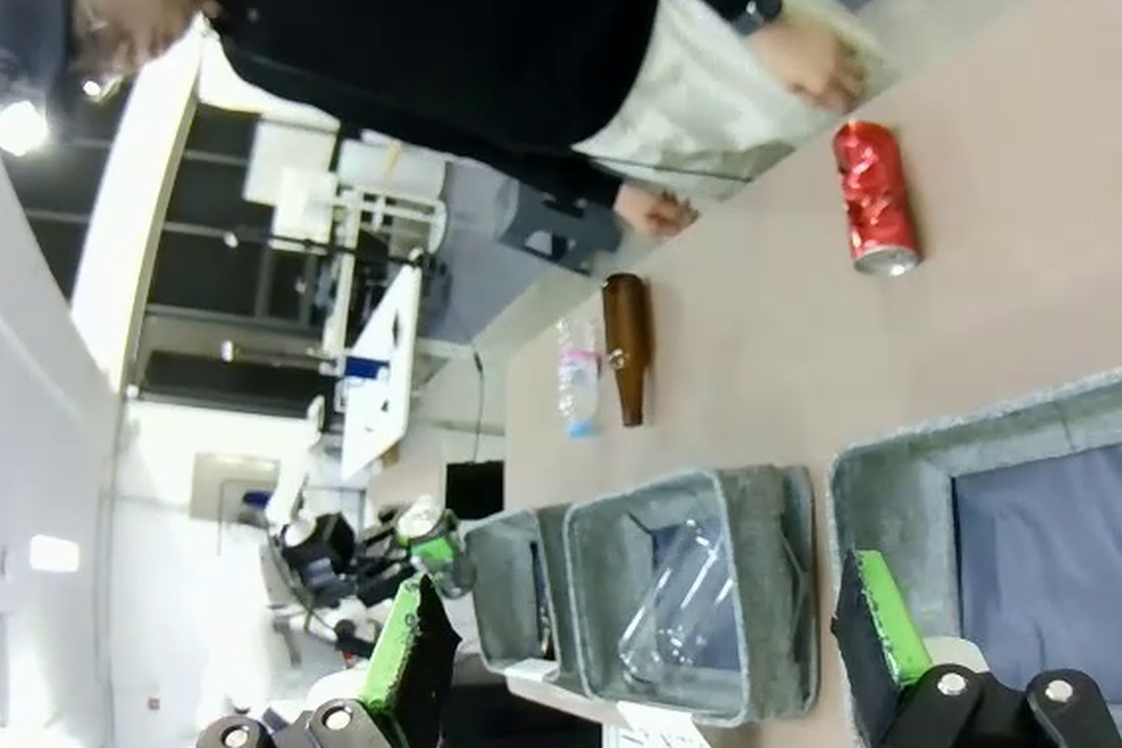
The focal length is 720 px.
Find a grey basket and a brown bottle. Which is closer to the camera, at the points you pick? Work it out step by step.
Grey basket: at (762, 505), depth ≈ 58.7 cm
Brown bottle: at (626, 297), depth ≈ 87.9 cm
Depths: 58.7 < 87.9
Closer: grey basket
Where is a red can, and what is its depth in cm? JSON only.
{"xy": [867, 155], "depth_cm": 53.6}
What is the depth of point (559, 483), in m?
1.074
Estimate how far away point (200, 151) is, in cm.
564.3
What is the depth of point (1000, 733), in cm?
8.2
